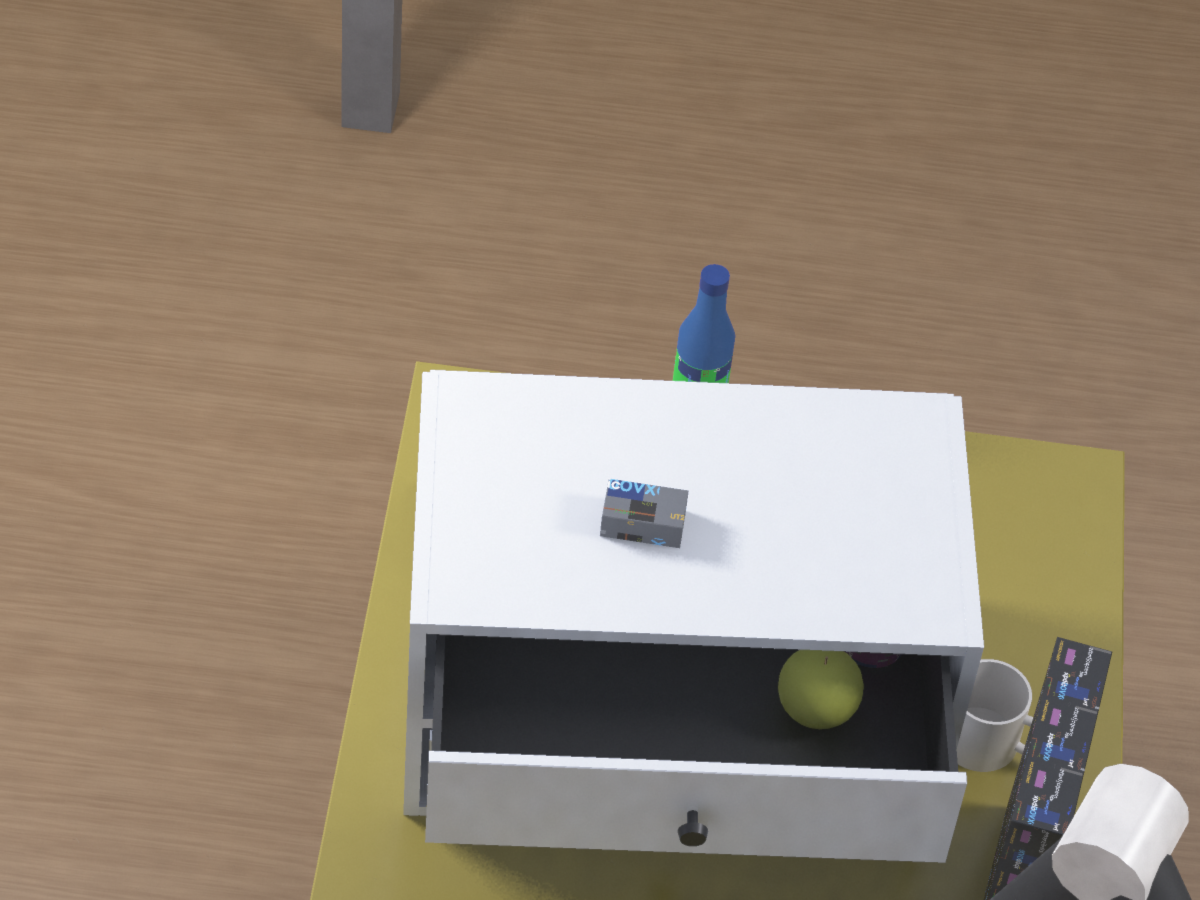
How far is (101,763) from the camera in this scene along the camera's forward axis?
3.921m

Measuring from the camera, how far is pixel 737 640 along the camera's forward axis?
2.937 metres

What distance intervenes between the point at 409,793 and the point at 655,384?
46.4cm

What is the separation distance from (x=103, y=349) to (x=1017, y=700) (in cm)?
160.1

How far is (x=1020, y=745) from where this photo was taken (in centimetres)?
323.2

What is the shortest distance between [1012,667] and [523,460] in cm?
55.5

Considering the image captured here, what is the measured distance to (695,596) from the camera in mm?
2959

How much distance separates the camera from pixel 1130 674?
4111mm

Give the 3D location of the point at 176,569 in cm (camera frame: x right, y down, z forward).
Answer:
(-54.2, 15.3, 411.7)

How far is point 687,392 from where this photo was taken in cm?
311.7

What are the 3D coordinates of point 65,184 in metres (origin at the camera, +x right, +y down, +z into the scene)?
(-0.754, -0.374, 4.537)

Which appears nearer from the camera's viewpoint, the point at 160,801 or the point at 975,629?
the point at 975,629

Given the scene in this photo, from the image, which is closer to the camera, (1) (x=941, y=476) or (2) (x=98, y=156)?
(1) (x=941, y=476)

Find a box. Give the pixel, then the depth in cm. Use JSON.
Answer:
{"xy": [644, 513], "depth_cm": 297.8}

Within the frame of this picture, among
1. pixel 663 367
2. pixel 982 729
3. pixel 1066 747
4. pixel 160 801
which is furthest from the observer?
pixel 663 367

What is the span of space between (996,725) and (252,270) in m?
1.634

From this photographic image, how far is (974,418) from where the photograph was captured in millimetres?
4370

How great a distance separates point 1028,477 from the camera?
11.449 ft
